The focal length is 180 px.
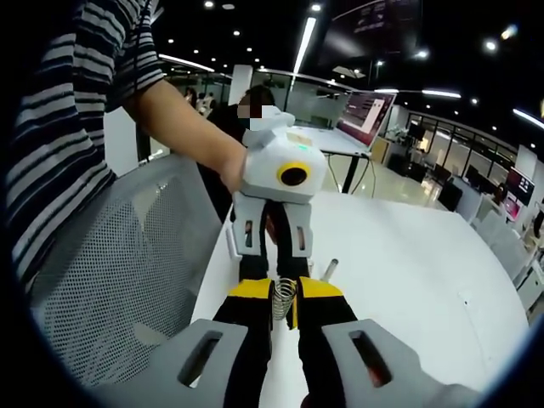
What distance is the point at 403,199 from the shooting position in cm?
281.9

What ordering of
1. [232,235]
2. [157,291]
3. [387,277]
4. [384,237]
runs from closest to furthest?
1. [232,235]
2. [157,291]
3. [387,277]
4. [384,237]

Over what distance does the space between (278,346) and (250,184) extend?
20.4cm

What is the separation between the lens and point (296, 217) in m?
0.182

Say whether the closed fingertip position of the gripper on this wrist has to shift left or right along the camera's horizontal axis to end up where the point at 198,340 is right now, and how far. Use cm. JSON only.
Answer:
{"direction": "left", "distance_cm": 3.2}

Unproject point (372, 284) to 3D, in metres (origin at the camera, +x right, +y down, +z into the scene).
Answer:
(0.176, 0.155, 0.282)

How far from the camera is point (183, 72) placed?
432.8cm

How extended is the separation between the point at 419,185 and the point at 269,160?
219.75 inches

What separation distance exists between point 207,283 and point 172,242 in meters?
0.083

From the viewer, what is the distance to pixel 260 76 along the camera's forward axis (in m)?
4.743

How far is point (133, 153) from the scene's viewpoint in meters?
1.551

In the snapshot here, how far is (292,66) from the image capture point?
4.475 metres

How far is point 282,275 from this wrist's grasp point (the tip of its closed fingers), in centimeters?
3.3

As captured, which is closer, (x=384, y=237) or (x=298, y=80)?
(x=384, y=237)

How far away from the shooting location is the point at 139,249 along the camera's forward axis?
0.176m

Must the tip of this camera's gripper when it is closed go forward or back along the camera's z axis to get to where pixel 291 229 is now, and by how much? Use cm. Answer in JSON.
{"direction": "forward", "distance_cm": 4.9}

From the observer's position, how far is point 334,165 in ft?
11.035

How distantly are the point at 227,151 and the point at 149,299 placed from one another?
0.222 m

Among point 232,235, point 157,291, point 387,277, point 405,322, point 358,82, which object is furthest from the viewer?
point 358,82

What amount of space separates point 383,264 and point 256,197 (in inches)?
12.82

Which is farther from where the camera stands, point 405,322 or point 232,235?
point 405,322

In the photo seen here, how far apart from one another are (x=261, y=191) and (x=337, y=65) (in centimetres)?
575.3

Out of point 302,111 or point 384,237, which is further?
point 302,111

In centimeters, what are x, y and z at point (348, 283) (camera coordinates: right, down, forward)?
(12.3, 14.5, 28.2)

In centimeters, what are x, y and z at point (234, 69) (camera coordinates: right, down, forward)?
(-144.0, -424.6, 451.1)

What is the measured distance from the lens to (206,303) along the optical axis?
0.700ft

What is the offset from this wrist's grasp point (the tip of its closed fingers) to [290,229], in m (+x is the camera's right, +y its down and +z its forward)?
(0.007, -0.035, 0.049)
